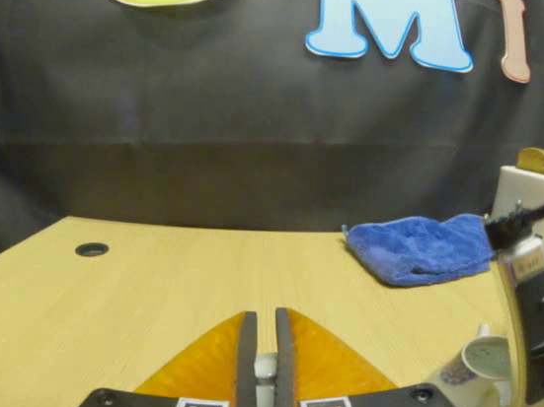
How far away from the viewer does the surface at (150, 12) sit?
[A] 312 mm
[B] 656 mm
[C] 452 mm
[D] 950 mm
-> C
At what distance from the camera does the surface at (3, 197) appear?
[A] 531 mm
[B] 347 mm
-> A
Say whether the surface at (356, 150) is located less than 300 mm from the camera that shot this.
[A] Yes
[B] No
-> B
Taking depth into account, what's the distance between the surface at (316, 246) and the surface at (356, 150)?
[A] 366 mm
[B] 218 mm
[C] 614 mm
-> B
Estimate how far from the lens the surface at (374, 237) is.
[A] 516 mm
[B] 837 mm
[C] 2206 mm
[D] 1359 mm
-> A
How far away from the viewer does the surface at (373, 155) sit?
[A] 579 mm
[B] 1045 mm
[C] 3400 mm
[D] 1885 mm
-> A
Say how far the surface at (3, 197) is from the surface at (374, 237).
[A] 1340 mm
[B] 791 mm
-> B
